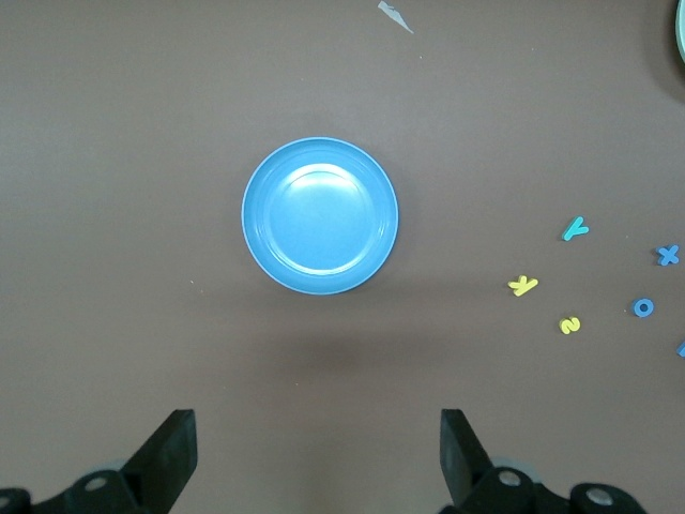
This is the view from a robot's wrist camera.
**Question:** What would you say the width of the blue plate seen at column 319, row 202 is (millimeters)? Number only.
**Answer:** 196

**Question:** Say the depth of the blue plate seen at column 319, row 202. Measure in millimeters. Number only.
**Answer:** 536

